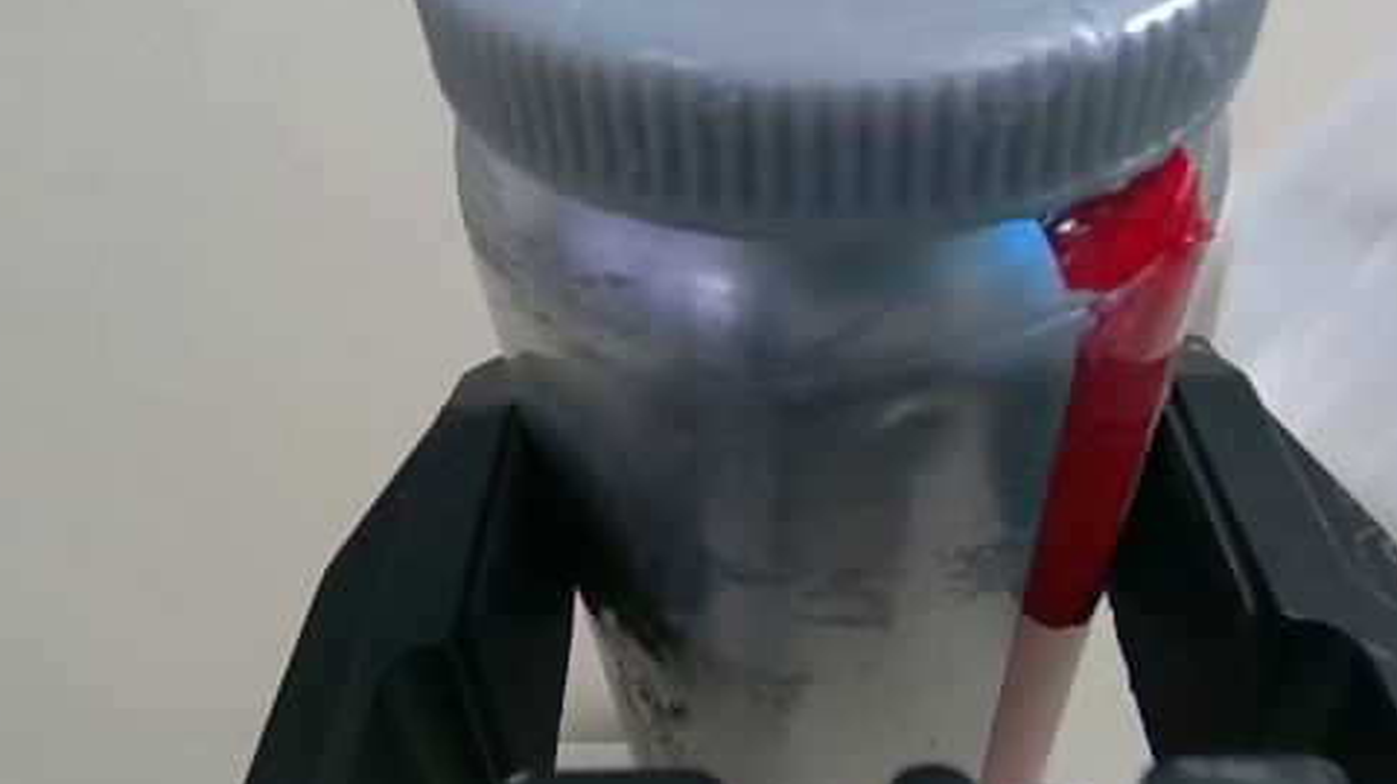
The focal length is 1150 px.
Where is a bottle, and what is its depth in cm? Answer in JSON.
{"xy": [844, 18], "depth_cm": 6.0}
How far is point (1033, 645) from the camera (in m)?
0.100
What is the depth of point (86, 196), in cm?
28.2
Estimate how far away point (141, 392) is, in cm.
23.6
